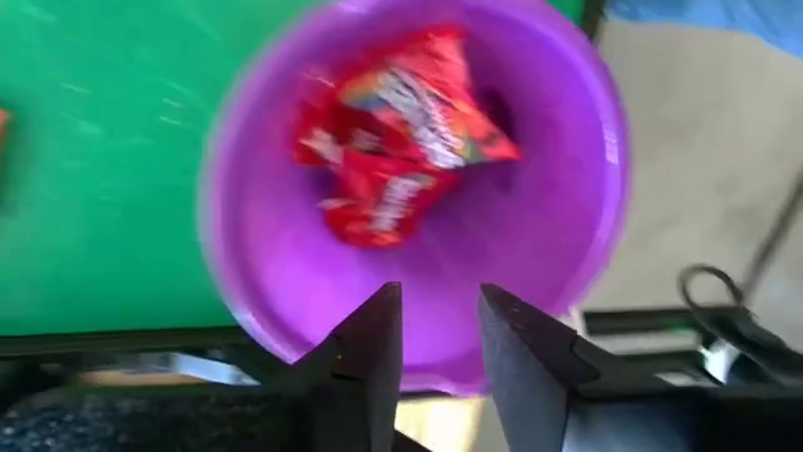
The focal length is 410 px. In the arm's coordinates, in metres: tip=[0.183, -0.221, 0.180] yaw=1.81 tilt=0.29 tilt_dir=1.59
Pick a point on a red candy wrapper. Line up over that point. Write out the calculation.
Red candy wrapper: pixel (394, 127)
Spot straight below the gripper: (363, 181)
Gap right in the picture ~ 0.012 m
Gap up in the picture ~ 0.030 m
Picture right, in the arm's axes = (cos(yaw), sin(yaw)) = (cos(1.81), sin(1.81)) = (-0.237, 0.972)
Picture up, in the arm's axes = (-sin(yaw), cos(yaw)) = (-0.972, -0.237)
Move = gap right * picture right + gap up * picture up = 0.012 * (-0.237, 0.972) + 0.030 * (-0.972, -0.237) = (-0.032, 0.005) m
Target = tip + move = (0.183, -0.221) + (-0.032, 0.005) = (0.151, -0.216) m
Length of the move = sqrt((-0.032)**2 + 0.005**2) = 0.032 m
Lined up before moving (within 0.02 m)? 0.032 >= 0.02, so no
